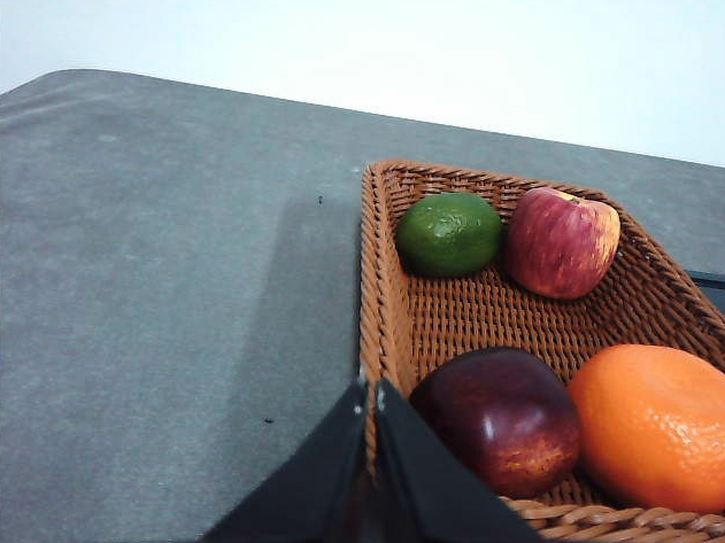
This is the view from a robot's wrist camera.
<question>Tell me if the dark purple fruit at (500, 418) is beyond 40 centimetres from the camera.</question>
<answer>no</answer>
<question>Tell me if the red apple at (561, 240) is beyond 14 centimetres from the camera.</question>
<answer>yes</answer>
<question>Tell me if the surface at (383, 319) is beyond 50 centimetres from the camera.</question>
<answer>no</answer>
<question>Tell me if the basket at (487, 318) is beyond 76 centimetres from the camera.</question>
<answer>no</answer>
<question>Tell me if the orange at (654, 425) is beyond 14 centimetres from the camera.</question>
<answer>yes</answer>
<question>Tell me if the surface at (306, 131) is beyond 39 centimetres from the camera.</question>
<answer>yes</answer>
